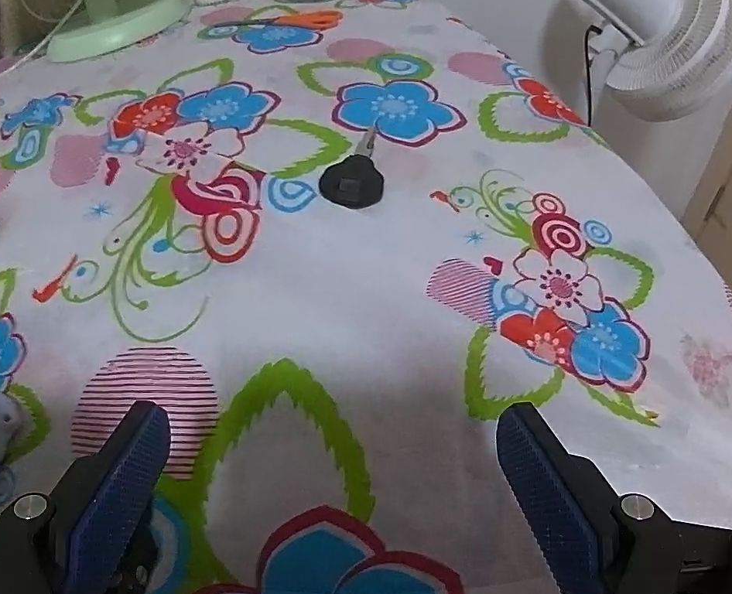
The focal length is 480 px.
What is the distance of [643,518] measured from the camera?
69 millimetres

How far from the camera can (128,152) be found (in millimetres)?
252

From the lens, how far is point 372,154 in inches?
9.66

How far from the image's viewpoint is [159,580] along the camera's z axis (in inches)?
4.53

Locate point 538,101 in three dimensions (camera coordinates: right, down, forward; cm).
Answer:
(12.0, -13.2, 29.2)

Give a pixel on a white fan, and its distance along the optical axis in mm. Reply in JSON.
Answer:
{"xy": [669, 38], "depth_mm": 476}

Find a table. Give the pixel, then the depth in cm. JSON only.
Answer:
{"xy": [336, 293], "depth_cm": 18.5}

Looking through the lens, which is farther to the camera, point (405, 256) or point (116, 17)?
point (116, 17)

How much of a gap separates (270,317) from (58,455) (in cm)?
9.7

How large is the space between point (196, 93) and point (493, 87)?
20.9cm

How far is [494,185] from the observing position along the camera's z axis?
0.230 meters

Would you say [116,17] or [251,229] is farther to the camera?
[116,17]

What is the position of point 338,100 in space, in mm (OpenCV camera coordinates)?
(-16, -125, 284)

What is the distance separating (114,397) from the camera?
154mm

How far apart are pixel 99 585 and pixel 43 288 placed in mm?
167

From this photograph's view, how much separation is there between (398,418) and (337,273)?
67mm

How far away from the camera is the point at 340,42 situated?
13.78 inches

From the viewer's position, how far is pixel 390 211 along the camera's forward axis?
21.6cm

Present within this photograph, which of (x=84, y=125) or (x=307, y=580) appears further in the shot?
(x=84, y=125)

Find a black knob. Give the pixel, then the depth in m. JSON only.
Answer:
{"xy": [352, 186], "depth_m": 0.219}
